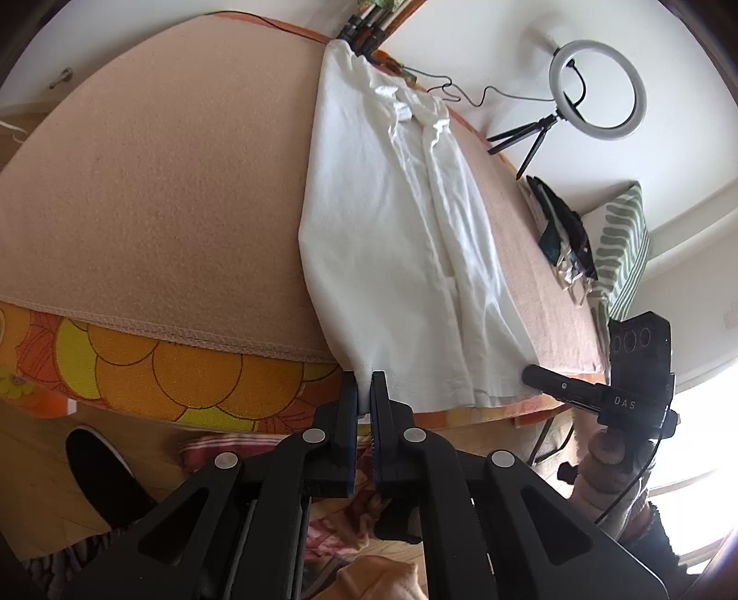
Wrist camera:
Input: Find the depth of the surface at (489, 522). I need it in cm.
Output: 5.3 cm, roughly.
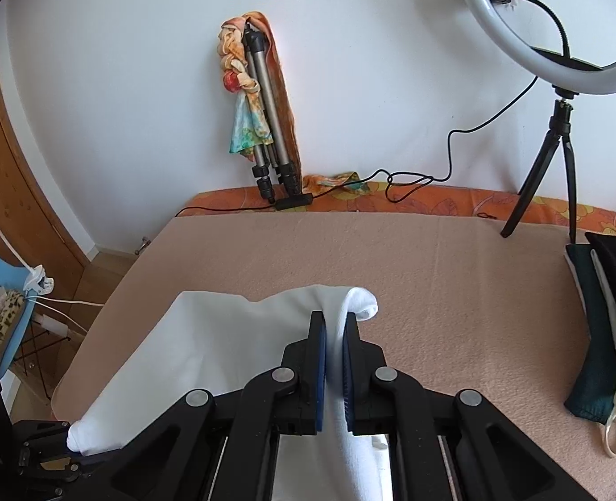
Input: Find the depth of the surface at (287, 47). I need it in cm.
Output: 35.5 cm, roughly.
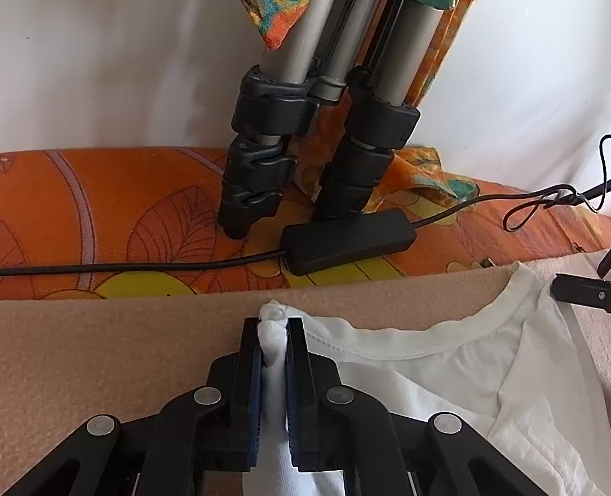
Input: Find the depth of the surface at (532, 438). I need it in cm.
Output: 12.9 cm, roughly.
